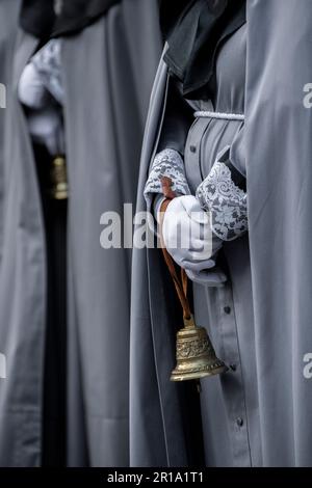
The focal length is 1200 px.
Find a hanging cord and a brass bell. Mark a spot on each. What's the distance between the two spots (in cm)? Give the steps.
Hanging cord: pixel (166, 255), depth ≈ 185.6 cm
Brass bell: pixel (195, 354), depth ≈ 179.1 cm
Gap across the image ≈ 15.3 cm
Depth gap = 185.6 - 179.1 = 6.5 cm
Distance = √(gap across the image² + depth gap²) = √(15.3² + 6.5²) = 16.6 cm
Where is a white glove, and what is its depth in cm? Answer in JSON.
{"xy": [191, 240], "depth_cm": 175.7}
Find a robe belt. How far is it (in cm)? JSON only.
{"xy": [219, 115], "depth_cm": 182.3}
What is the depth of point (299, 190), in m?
1.631
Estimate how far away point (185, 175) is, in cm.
188.5
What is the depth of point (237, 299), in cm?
180.3
